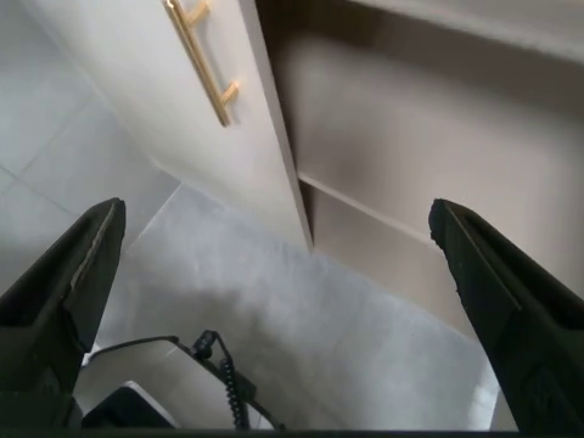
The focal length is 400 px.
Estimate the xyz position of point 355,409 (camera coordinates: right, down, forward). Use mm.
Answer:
(118, 358, 760)

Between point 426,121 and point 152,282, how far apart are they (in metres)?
0.71

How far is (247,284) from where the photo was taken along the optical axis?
0.89 meters

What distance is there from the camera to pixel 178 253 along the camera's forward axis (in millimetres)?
949

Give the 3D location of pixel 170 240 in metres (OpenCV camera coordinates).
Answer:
(-0.301, 0.053, 0.963)

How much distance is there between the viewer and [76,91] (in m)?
0.64

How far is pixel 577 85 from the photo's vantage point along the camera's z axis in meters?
0.51

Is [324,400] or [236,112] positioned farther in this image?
[324,400]

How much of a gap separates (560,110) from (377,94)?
8.29 inches

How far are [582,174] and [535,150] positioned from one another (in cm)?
5.2

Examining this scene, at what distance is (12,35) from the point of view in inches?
20.45

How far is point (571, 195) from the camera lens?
0.46 meters

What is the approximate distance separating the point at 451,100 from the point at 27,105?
626 mm

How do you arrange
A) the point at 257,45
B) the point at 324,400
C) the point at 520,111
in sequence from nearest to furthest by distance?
1. the point at 257,45
2. the point at 520,111
3. the point at 324,400

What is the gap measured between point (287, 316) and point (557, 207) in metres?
0.54

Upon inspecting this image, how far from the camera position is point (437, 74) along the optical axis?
0.54 meters

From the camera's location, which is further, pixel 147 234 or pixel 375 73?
pixel 147 234

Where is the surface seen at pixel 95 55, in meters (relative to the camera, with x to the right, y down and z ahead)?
(-0.284, -0.237, 0.546)

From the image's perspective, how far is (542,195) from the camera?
46.8cm

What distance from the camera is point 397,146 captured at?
1.693 feet

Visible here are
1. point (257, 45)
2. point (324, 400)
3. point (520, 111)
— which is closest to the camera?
point (257, 45)

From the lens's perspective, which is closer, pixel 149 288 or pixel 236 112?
pixel 236 112

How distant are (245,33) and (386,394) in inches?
26.98
